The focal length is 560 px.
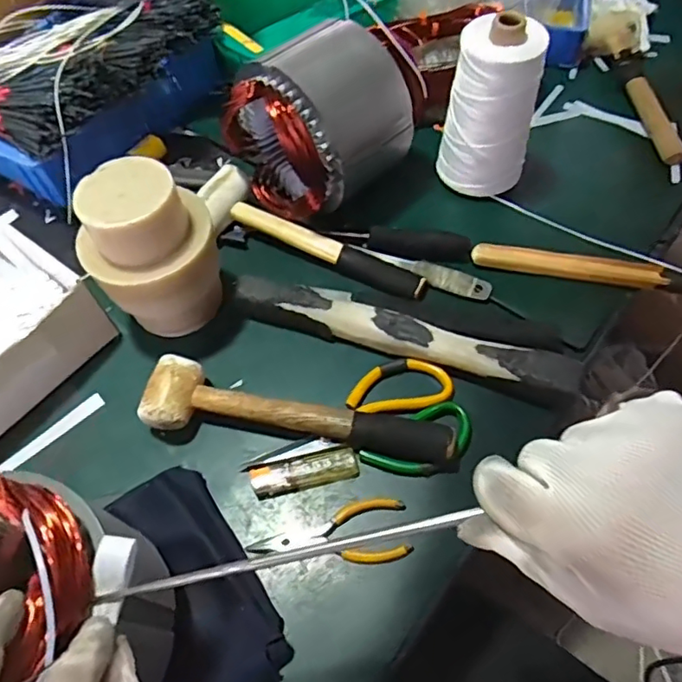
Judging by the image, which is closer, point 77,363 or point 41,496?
point 41,496

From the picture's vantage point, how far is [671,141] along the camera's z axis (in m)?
0.624

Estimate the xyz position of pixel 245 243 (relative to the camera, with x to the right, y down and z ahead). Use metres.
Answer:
(-0.103, -0.105, 0.596)

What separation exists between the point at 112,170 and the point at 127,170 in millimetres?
13

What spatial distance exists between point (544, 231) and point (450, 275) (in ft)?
0.454

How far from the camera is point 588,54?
745mm

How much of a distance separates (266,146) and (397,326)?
0.822 ft

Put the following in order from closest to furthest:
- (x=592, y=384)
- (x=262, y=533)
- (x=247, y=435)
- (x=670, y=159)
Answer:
(x=262, y=533) < (x=247, y=435) < (x=670, y=159) < (x=592, y=384)

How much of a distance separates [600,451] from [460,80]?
0.423 metres

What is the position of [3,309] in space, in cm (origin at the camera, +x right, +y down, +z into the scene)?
(-31.5, -3.0, 51.9)

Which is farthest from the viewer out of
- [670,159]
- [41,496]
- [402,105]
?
[670,159]

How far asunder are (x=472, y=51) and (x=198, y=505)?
45.6cm

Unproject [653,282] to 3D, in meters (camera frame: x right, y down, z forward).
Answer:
(0.303, -0.057, 0.539)

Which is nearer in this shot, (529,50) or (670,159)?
(529,50)

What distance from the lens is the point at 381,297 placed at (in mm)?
539

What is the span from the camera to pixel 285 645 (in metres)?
0.382

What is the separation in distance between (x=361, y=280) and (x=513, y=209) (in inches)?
7.53

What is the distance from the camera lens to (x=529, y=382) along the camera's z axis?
465 millimetres

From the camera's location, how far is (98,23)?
642mm

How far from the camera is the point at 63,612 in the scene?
25.4 centimetres

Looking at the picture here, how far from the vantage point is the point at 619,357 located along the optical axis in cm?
117.8

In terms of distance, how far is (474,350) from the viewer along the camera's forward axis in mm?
481
